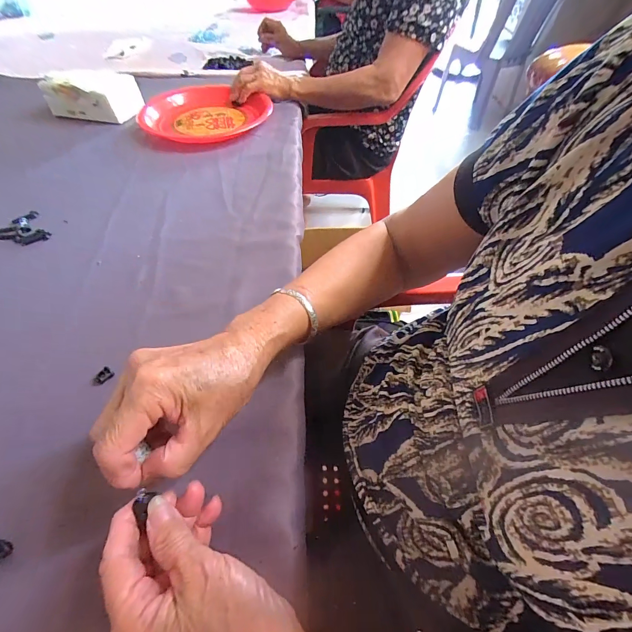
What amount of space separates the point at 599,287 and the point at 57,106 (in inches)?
36.96

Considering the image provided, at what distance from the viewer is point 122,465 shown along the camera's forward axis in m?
0.20

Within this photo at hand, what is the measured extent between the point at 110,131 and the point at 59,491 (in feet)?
2.20

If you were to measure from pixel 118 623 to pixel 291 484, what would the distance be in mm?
130

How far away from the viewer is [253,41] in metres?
1.21

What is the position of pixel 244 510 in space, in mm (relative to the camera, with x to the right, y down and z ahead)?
(-55, 150, 254)

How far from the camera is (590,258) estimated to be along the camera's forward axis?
16.8 centimetres

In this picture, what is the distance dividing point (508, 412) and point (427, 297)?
0.856 ft

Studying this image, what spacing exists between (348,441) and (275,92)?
73.7 centimetres

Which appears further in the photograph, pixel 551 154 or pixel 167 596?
pixel 551 154

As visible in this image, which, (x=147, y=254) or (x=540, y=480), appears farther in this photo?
(x=147, y=254)

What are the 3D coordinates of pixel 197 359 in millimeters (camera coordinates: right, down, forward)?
(-79, 29, 220)

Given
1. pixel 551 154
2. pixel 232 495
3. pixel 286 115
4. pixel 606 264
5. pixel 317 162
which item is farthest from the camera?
pixel 317 162

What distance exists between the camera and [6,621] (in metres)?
0.22

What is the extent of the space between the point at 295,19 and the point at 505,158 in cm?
179.3

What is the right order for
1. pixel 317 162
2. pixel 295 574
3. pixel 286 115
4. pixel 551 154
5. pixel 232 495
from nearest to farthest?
pixel 551 154 → pixel 295 574 → pixel 232 495 → pixel 286 115 → pixel 317 162

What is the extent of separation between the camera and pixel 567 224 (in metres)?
0.19

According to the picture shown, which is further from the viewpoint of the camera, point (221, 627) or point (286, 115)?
point (286, 115)

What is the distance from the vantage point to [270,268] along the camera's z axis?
41.7 centimetres

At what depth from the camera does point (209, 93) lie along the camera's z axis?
2.401ft

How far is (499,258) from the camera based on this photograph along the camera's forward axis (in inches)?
9.30

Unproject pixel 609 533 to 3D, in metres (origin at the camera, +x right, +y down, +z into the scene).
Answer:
(0.123, 0.091, 0.138)

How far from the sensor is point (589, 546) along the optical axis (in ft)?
0.47
